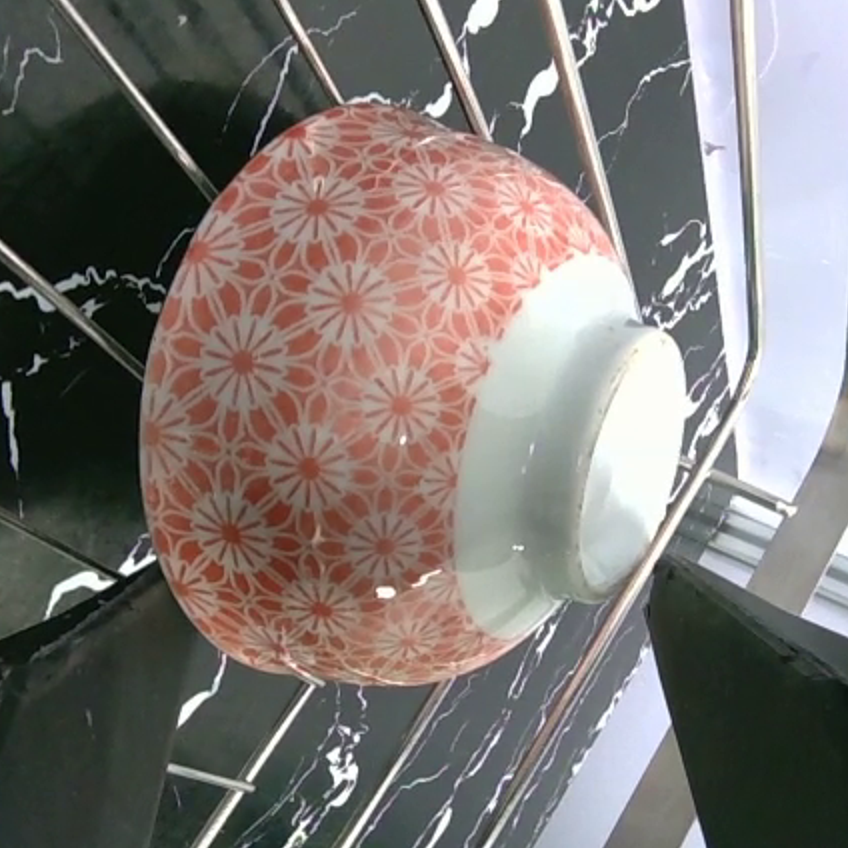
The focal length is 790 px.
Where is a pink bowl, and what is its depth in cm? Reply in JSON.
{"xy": [415, 405], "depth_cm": 10.4}
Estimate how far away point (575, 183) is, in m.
0.25
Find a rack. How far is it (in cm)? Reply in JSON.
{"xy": [43, 285], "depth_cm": 13.6}
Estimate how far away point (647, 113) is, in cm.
27.1
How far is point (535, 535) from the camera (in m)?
0.11
